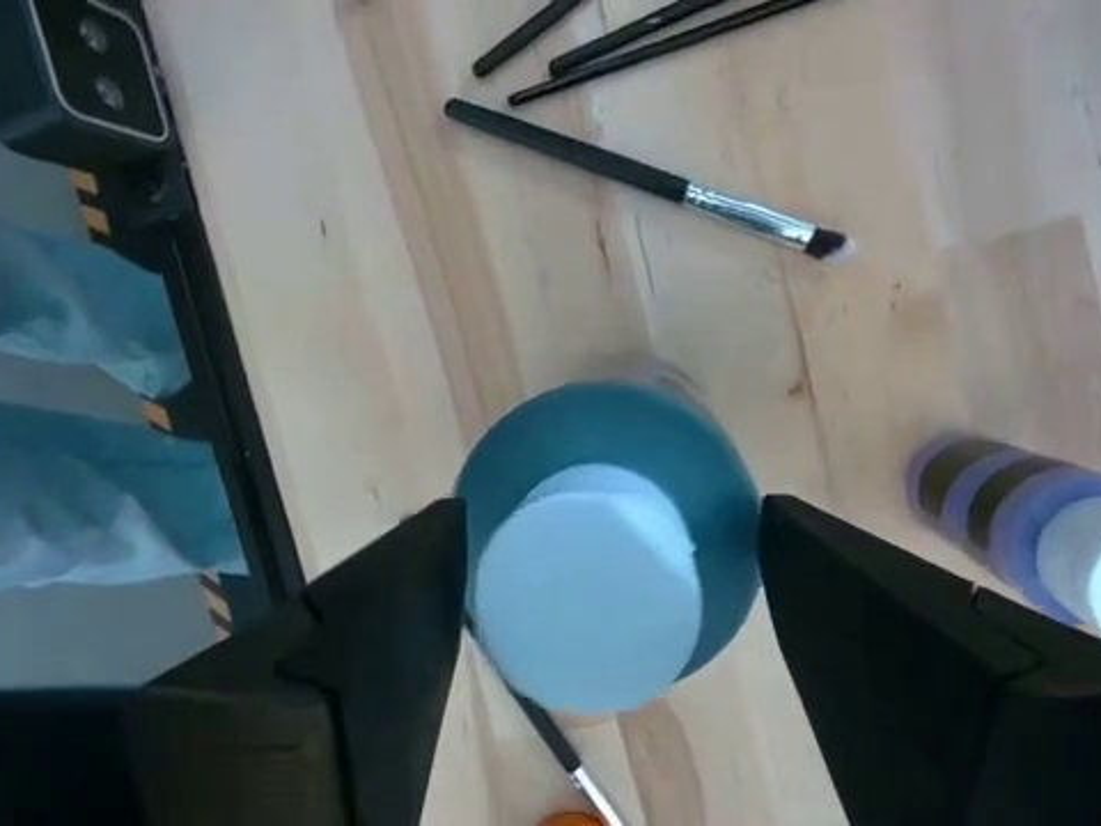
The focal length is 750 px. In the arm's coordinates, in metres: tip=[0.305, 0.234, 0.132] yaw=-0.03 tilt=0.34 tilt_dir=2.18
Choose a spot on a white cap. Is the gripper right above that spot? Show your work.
White cap: at (586, 583)
Spot straight below the gripper: (632, 531)
Gap right in the picture ~ -0.003 m
Gap up in the picture ~ 0.000 m
Picture right, in the arm's axes = (cos(yaw), sin(yaw)) = (cos(-0.03), sin(-0.03)) = (1.000, -0.030)
Picture up, in the arm's axes = (-sin(yaw), cos(yaw)) = (0.030, 1.000)
Move = gap right * picture right + gap up * picture up = -0.003 * (1.000, -0.030) + 0.000 * (0.030, 1.000) = (-0.003, 0.000) m
Goal = tip + move = (0.305, 0.234) + (-0.003, 0.000) = (0.302, 0.234) m
Distance to move = sqrt((-0.003)**2 + 0.000**2) = 0.003 m
Lined up (within 0.02 m)? 0.003 < 0.02, so yes
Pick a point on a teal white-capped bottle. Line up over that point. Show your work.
Teal white-capped bottle: at (608, 540)
Spot straight below the gripper: (632, 531)
Gap right in the picture ~ 0.000 m
Gap up in the picture ~ 0.005 m
Picture right, in the arm's axes = (cos(yaw), sin(yaw)) = (cos(-0.03), sin(-0.03)) = (1.000, -0.030)
Picture up, in the arm's axes = (-sin(yaw), cos(yaw)) = (0.030, 1.000)
Move = gap right * picture right + gap up * picture up = 0.000 * (1.000, -0.030) + 0.005 * (0.030, 1.000) = (0.000, 0.005) m
Goal = tip + move = (0.305, 0.234) + (0.000, 0.005) = (0.305, 0.239) m
Distance to move = sqrt(0.000**2 + 0.005**2) = 0.005 m
Lined up already (within 0.02 m)? 0.005 < 0.02, so yes
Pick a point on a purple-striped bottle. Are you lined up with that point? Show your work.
Purple-striped bottle: at (1081, 540)
Spot straight below the gripper: (632, 531)
Gap right in the picture ~ 0.082 m
Gap up in the picture ~ -0.011 m
Picture right, in the arm's axes = (cos(yaw), sin(yaw)) = (cos(-0.03), sin(-0.03)) = (1.000, -0.030)
Picture up, in the arm's axes = (-sin(yaw), cos(yaw)) = (0.030, 1.000)
Move = gap right * picture right + gap up * picture up = 0.082 * (1.000, -0.030) + (-0.011) * (0.030, 1.000) = (0.082, -0.013) m
Goal = tip + move = (0.305, 0.234) + (0.082, -0.013) = (0.387, 0.221) m
Distance to move = sqrt(0.082**2 + (-0.013)**2) = 0.083 m
Lined up (within 0.02 m)? 0.083 >= 0.02, so no
